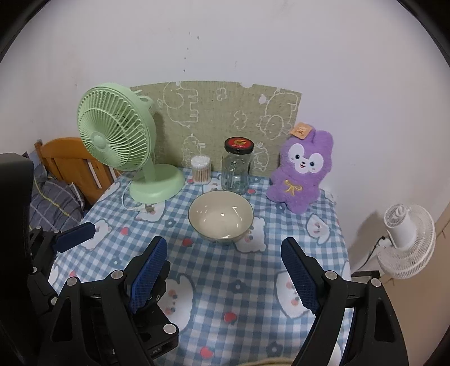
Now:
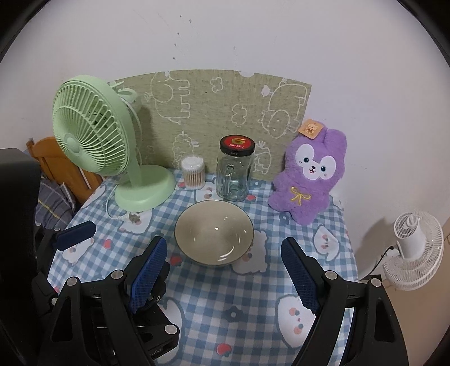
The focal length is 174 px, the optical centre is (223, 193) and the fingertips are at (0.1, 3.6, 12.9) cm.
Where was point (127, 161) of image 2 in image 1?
[147, 157]
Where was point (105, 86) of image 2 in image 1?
[132, 94]
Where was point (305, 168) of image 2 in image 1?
[296, 164]
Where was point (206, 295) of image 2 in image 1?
[214, 270]
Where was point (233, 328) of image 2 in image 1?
[238, 299]
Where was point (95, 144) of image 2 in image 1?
[122, 141]
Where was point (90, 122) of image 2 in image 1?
[120, 123]
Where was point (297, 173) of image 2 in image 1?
[290, 168]
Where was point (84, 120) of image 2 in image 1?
[114, 120]
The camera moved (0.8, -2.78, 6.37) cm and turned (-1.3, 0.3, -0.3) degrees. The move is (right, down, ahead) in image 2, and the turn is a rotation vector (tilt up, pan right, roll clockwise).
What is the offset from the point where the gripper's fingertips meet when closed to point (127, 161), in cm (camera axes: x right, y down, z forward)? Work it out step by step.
Same point in image 1: (147, 157)
Lens distortion: too large to triangulate
Estimated depth ≈ 26.5 cm
Right of the camera ≈ -16.6 cm
Down from the camera ≈ -5.6 cm
From the fingertips = (right, down, depth) - fingertips = (-16.6, -5.6, 26.5) - (0.1, 3.6, 12.9) = (-16.7, -9.2, 13.6) cm
Between the fingers? no
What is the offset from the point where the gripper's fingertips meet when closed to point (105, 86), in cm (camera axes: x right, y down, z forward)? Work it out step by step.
Same point in image 1: (132, 94)
Lens distortion: too large to triangulate
Estimated depth ≈ 16.8 cm
Right of the camera ≈ -16.7 cm
Down from the camera ≈ -15.2 cm
From the fingertips = (right, down, depth) - fingertips = (-16.7, -15.2, 16.8) - (0.1, 3.6, 12.9) = (-16.8, -18.8, 3.9) cm
Between the fingers? no
